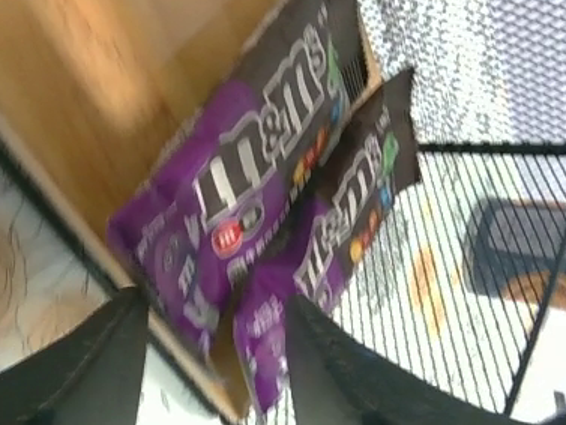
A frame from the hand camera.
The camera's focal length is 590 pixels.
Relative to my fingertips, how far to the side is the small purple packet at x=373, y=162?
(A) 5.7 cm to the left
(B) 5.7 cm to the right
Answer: (B)
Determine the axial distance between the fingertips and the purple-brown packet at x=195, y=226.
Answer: 1.8 cm
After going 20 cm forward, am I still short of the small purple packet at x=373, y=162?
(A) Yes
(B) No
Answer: (B)
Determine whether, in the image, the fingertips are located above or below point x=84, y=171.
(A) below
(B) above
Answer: (A)
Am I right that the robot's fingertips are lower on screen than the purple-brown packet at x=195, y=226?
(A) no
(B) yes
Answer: (B)
